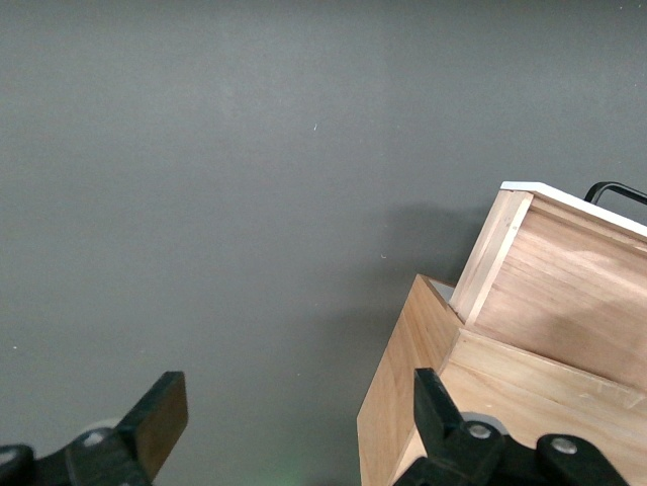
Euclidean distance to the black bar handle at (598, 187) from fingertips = 39 centimetres
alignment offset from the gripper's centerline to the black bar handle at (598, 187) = 29 centimetres right, 10 centimetres up
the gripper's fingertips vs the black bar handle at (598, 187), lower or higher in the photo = lower
